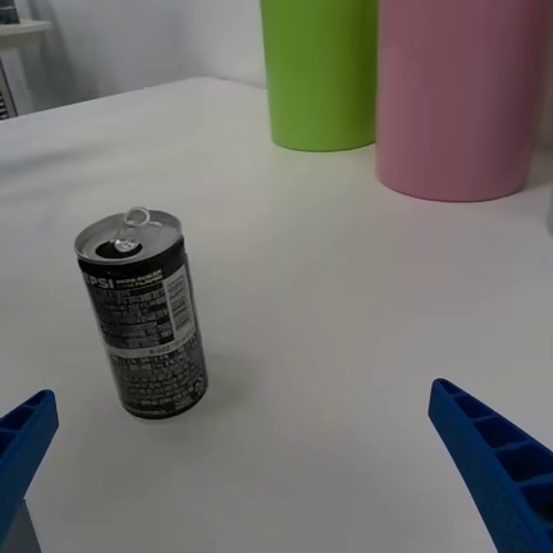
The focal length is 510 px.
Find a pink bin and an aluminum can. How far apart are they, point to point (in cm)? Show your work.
Pink bin: at (462, 60), depth ≈ 41.0 cm
Aluminum can: at (145, 316), depth ≈ 23.9 cm
Gap across the image ≈ 29.7 cm
Depth gap = 41.0 - 23.9 = 17.1 cm
Straight-line distance = √(gap across the image² + depth gap²) = √(29.7² + 17.1²) = 34.3 cm
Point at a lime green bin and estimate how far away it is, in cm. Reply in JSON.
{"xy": [319, 50], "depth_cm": 56.9}
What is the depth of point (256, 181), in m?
0.564
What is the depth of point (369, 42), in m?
0.569
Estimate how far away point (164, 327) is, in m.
0.245
